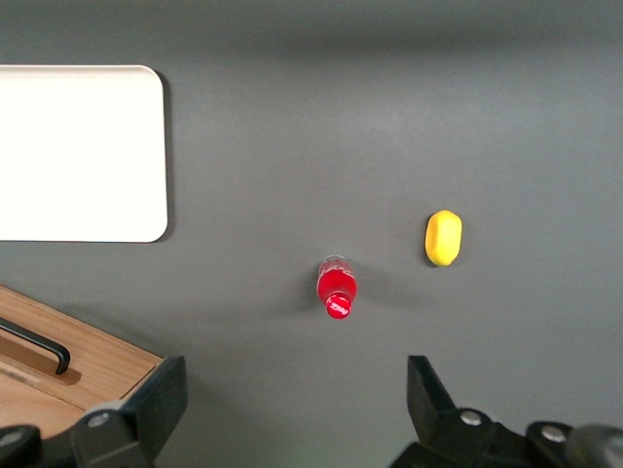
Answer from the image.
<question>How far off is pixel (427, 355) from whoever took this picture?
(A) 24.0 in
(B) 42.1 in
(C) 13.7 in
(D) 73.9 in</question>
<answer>(A) 24.0 in</answer>
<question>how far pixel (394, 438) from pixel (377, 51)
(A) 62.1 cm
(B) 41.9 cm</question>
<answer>(A) 62.1 cm</answer>
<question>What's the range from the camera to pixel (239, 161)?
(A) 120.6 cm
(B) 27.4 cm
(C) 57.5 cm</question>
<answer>(C) 57.5 cm</answer>
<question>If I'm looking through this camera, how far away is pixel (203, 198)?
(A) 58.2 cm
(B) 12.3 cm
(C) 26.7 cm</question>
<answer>(A) 58.2 cm</answer>
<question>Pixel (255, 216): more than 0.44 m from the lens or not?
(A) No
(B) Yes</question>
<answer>(B) Yes</answer>
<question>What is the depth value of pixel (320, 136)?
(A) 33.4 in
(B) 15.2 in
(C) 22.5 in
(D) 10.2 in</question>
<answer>(C) 22.5 in</answer>
